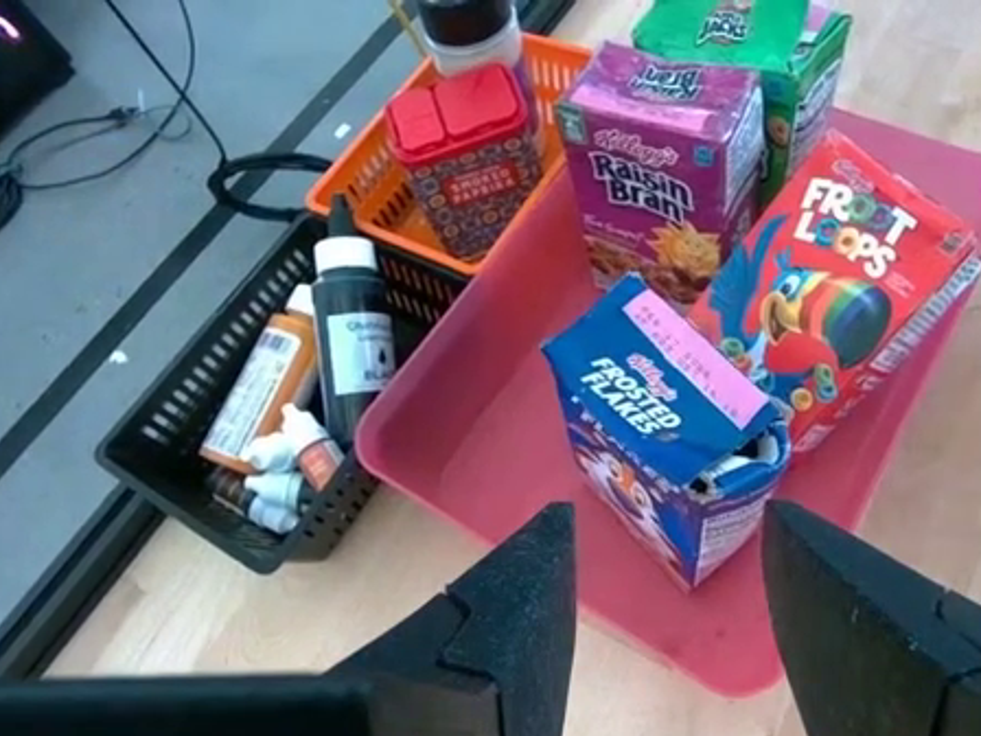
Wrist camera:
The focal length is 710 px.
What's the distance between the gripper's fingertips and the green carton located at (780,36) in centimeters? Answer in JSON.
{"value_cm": 23.7}
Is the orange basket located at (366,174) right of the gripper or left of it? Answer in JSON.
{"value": "left"}
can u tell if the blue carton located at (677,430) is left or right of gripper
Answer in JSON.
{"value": "right"}
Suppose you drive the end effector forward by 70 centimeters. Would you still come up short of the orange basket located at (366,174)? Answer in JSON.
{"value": false}
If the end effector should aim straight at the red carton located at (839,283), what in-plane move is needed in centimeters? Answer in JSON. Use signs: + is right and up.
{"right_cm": 8.2, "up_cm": 0.5}
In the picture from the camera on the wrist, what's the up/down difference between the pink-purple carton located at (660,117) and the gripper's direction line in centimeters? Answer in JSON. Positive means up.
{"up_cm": 6.5}
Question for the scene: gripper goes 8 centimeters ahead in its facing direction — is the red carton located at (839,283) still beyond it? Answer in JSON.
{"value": true}
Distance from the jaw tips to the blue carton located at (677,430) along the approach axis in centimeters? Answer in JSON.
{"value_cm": 9.9}
